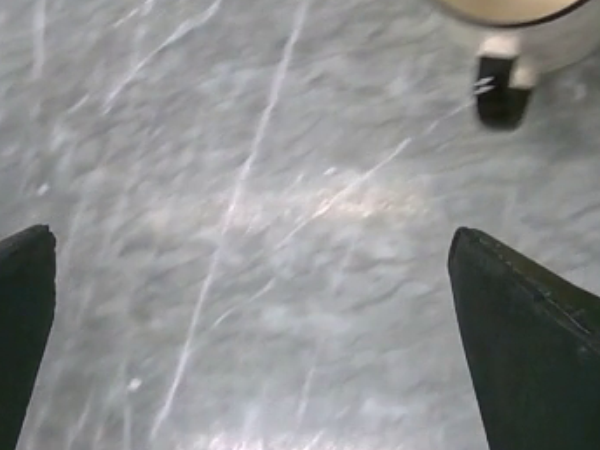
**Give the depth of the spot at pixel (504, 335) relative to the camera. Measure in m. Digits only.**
0.116

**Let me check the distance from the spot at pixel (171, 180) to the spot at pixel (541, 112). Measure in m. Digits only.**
0.211

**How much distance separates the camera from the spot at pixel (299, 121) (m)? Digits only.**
0.379

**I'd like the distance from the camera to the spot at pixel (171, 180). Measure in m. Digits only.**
0.409

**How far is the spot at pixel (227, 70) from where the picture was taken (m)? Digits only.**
0.399

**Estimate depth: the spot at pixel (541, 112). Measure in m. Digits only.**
0.330

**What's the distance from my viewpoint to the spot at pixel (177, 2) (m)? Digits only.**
0.416

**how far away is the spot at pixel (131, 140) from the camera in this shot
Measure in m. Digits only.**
0.422

